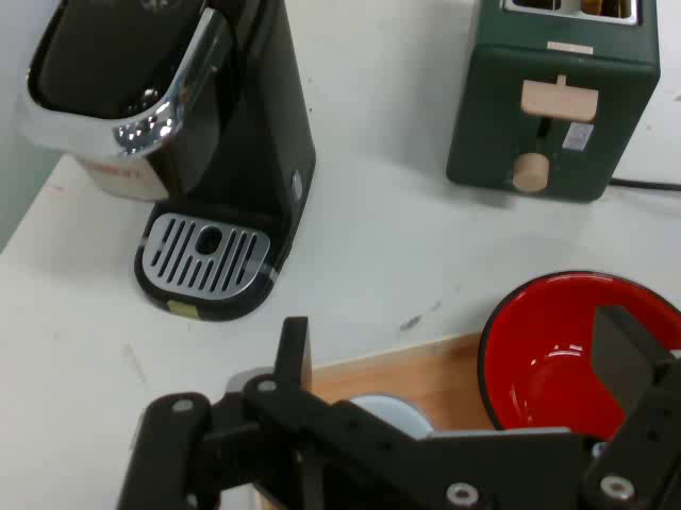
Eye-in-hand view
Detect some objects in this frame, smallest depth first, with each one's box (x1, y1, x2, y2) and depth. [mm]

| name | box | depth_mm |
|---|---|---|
| black coffee machine | [19, 0, 315, 320] | 350 |
| green toaster | [447, 0, 661, 202] | 432 |
| red bowl | [478, 272, 681, 439] | 475 |
| wooden tray | [312, 334, 494, 430] | 482 |

